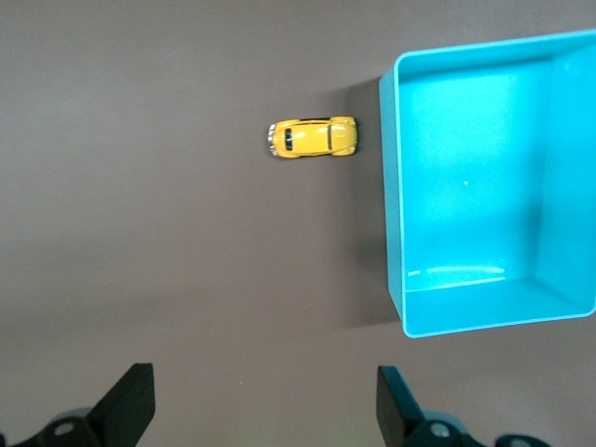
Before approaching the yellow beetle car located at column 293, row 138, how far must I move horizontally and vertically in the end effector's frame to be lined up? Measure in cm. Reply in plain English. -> The gripper should go 1.3 cm to the right and 14.2 cm up.
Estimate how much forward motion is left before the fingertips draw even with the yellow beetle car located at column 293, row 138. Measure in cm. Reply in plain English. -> Approx. 31.1 cm.
